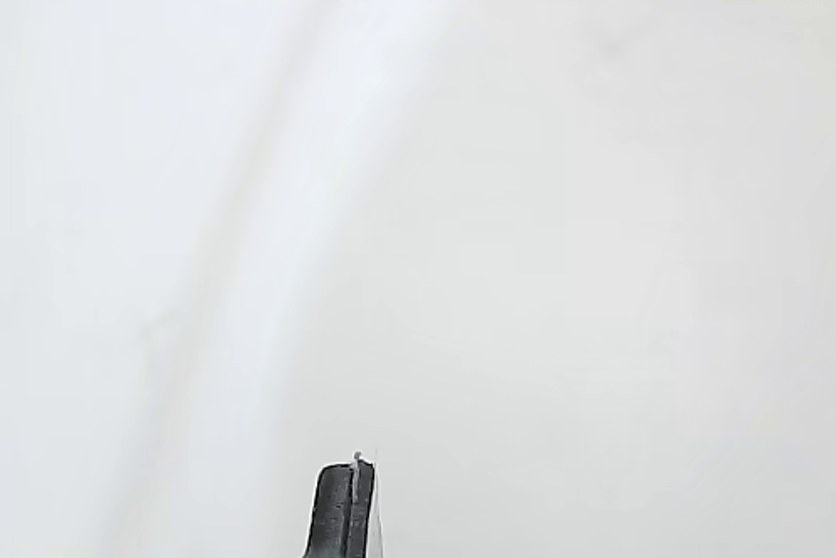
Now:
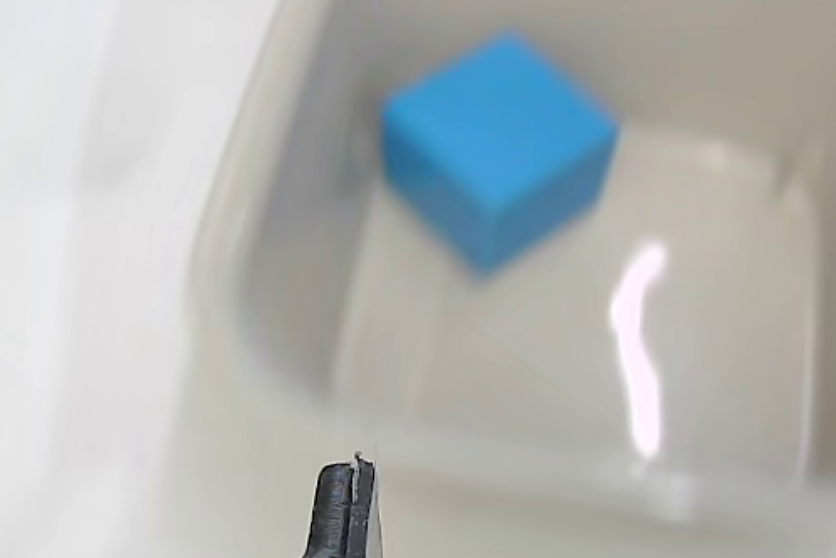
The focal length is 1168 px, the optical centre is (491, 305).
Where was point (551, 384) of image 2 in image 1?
out of view
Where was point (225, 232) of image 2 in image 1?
out of view
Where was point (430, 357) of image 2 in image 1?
out of view
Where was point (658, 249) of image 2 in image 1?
out of view
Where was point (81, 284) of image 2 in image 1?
out of view
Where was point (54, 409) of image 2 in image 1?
out of view
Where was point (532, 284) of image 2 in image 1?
out of view
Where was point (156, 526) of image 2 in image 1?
out of view
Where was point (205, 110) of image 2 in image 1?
out of view
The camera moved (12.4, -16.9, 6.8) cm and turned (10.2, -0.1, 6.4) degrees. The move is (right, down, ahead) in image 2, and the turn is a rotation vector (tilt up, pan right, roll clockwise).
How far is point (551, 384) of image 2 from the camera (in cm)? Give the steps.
Match in image 1: out of view, so can't triangulate
Depth by eye ≈ 34.2 cm
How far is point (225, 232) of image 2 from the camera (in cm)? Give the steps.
Match in image 1: out of view, so can't triangulate
Depth by eye ≈ 25.6 cm
